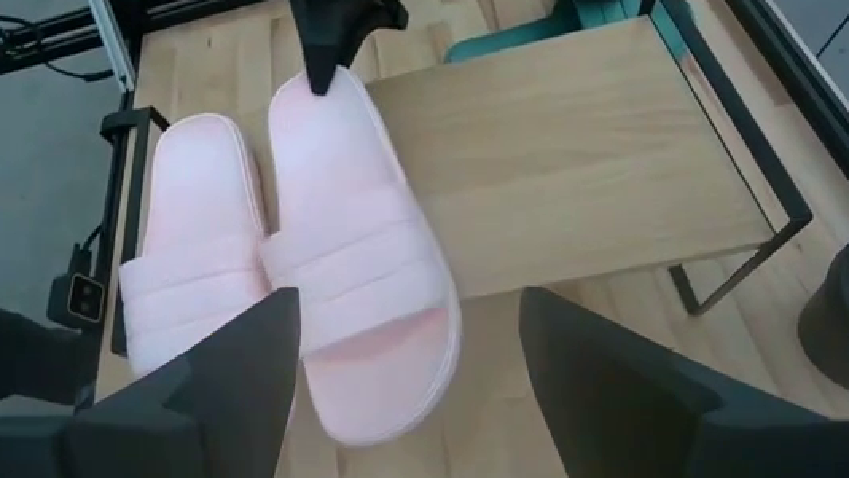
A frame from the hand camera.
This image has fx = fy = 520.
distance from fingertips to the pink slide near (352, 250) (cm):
18.9
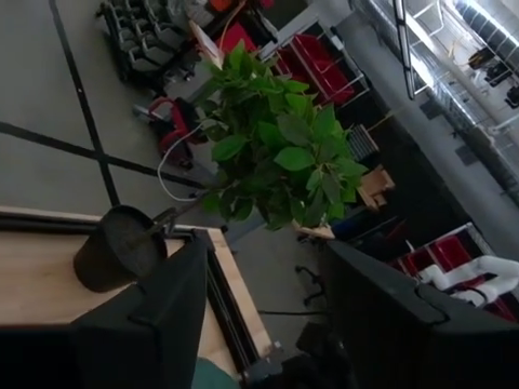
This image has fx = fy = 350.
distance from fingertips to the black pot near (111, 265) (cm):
41.8
